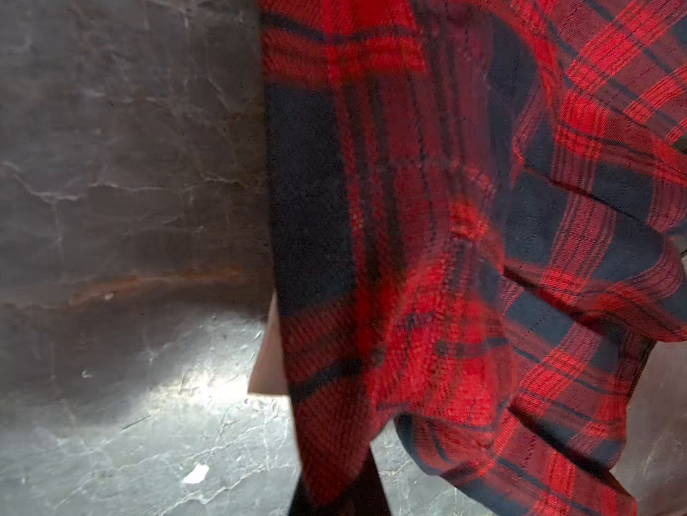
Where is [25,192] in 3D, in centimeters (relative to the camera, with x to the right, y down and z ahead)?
(-9.4, -1.8, 9.9)

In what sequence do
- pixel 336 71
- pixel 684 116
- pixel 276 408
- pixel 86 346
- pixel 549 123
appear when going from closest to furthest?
1. pixel 336 71
2. pixel 86 346
3. pixel 276 408
4. pixel 549 123
5. pixel 684 116

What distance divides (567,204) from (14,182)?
238 millimetres

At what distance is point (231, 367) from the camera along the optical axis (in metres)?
0.138

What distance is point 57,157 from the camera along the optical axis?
10.1cm

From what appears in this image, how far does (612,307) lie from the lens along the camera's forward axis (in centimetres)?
23.2

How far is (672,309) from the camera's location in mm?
243

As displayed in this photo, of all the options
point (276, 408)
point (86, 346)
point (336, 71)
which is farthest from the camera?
point (276, 408)

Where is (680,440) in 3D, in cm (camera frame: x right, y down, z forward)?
(40.0, 20.2, 42.2)

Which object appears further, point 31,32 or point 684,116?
point 684,116

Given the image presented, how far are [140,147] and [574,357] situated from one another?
0.775 feet

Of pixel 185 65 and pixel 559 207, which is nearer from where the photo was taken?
pixel 185 65

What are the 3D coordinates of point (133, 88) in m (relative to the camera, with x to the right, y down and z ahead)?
(-0.068, -0.051, 0.108)

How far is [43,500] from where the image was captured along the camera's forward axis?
114 millimetres

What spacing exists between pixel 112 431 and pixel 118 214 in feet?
0.234

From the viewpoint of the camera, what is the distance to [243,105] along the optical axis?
125 millimetres

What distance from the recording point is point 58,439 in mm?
113

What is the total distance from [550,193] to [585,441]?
153 millimetres

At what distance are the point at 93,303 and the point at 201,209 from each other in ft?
0.147

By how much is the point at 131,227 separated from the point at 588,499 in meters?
0.271

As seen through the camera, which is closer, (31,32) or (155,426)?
(31,32)

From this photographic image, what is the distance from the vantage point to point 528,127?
169 millimetres

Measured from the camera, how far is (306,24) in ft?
0.305
